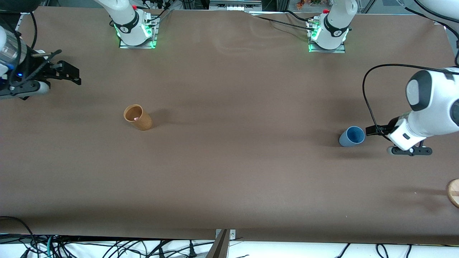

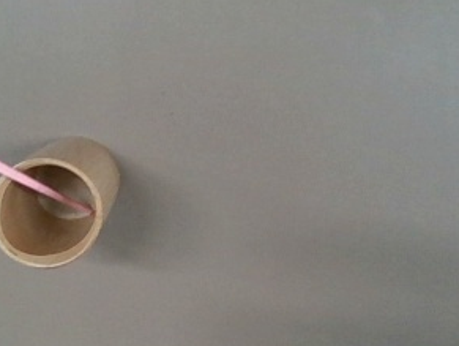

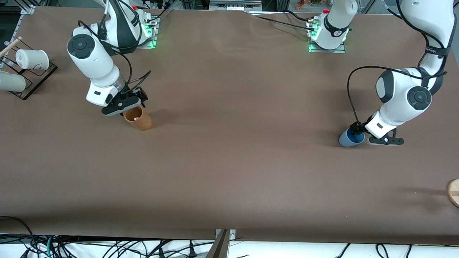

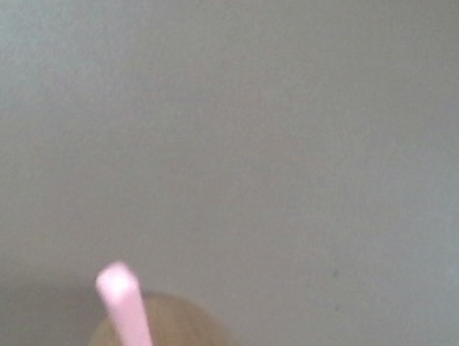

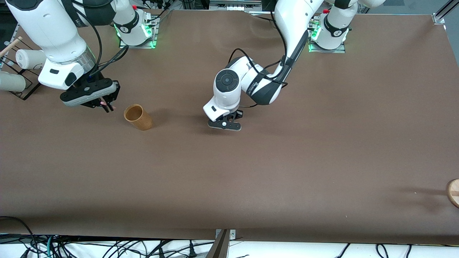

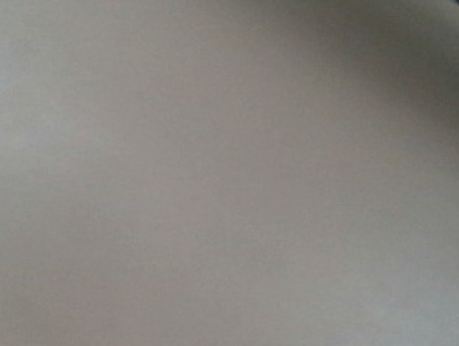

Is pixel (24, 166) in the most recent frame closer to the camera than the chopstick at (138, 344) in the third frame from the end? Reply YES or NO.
NO
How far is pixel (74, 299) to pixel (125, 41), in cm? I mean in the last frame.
22
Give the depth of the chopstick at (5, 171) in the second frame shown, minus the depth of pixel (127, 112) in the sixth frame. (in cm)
-13
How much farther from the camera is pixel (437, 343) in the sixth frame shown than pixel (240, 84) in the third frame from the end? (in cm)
22
